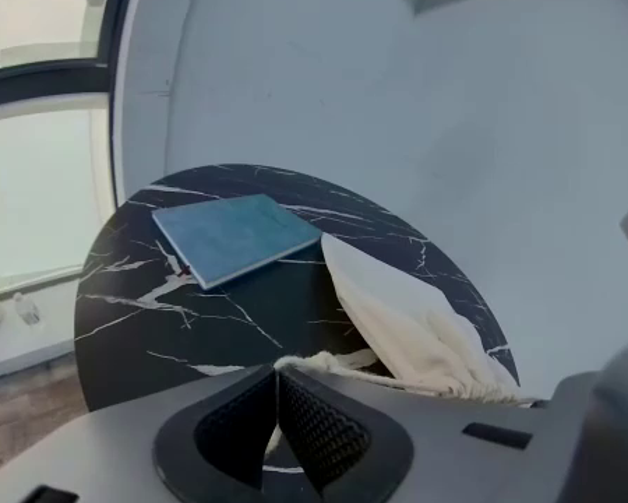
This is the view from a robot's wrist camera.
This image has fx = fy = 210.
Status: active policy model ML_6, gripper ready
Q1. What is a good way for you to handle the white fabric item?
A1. Grip it gently by its gathered end and lift slowly so it doesn't snag or drag other things along.

Q2. camera distance: pixel column 257, row 315 less than the blue folder at column 237, row 236? (yes/no)
A2. Yes.

Q3. is the camera less than 90 cm away from pixel column 272, row 158
(yes/no)
A3. Yes.

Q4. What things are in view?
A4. I can see a round black table with white veining, a blue book, a white cloth bag with a cord, a window, a pale wall and my gripper.

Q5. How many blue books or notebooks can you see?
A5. Just one

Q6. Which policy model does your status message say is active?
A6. The active policy model is ML_6.

